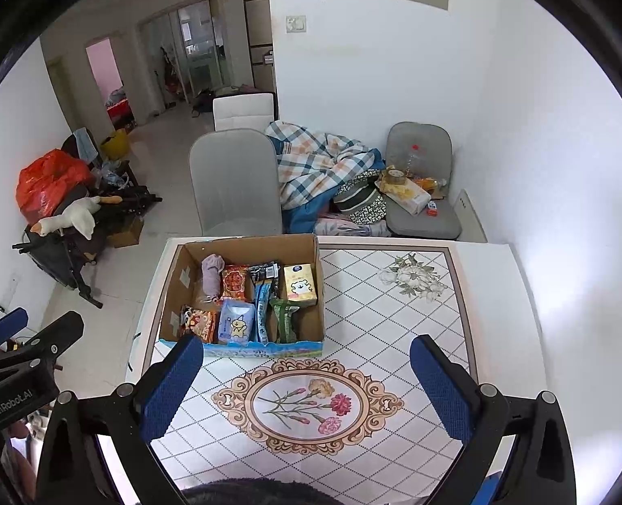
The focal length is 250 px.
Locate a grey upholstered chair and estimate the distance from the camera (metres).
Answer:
(234, 180), 0.963 metres

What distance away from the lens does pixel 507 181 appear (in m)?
0.709

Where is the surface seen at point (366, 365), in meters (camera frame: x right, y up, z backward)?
(0.118, -0.238, -0.481)

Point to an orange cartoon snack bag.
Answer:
[200, 322]

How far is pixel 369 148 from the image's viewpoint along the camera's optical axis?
122.5cm

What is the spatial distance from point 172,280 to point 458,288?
0.709 meters

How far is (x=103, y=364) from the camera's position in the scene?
1040 millimetres

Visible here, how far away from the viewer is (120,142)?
236.7 cm

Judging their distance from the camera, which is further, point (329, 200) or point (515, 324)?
point (329, 200)

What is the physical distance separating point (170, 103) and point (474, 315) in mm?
5234

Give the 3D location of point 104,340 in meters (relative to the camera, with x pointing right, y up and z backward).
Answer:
(-1.346, -0.554, -1.138)

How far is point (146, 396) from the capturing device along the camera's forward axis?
61mm

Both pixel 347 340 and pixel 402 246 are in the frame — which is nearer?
pixel 347 340

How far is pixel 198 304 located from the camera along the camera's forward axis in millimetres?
558

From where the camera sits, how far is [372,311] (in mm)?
556

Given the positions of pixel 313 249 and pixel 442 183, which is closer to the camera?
pixel 313 249

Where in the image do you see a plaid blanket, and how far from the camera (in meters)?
(311,159), 1.130 meters

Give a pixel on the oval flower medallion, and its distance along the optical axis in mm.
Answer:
(307, 402), 437 mm

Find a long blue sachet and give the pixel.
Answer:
(261, 313)

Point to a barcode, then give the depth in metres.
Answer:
(264, 270), 0.599 metres

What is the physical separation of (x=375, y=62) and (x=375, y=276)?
0.959 metres

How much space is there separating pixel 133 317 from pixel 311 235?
1391mm

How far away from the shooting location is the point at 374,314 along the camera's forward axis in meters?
0.551
